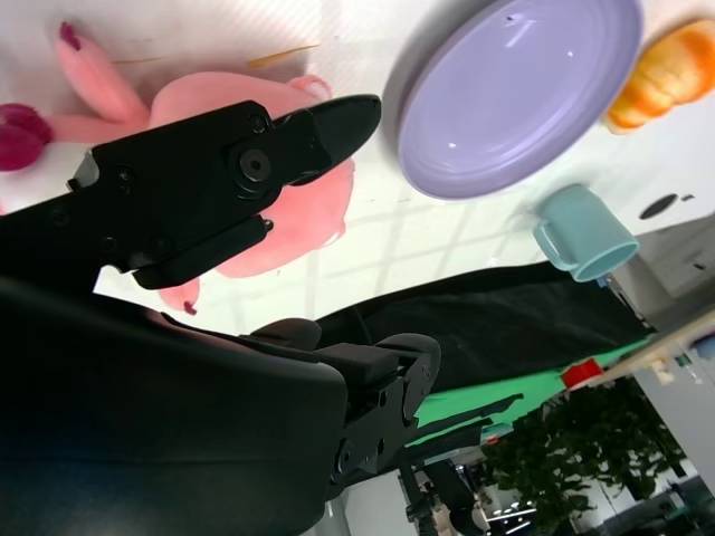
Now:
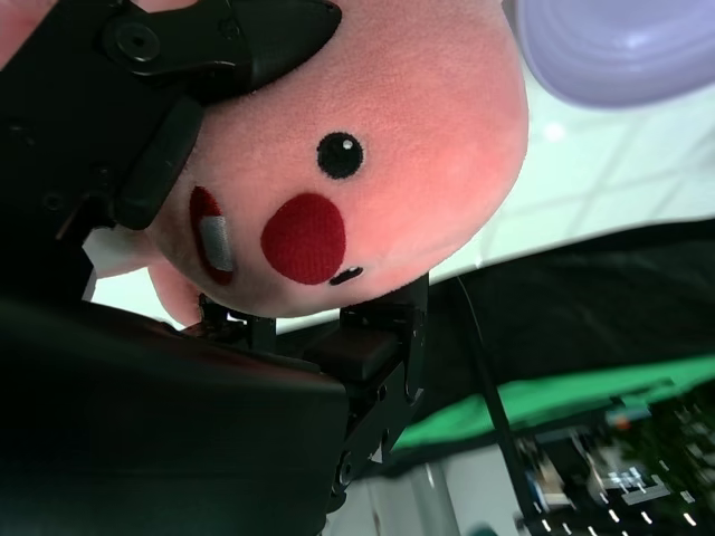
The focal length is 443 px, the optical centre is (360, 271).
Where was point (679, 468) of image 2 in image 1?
[547, 490]
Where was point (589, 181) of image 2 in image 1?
[447, 238]
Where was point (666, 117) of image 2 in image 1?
[487, 201]
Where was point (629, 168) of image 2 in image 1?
[471, 230]
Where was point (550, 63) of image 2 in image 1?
[417, 174]
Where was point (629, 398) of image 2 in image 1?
[496, 415]
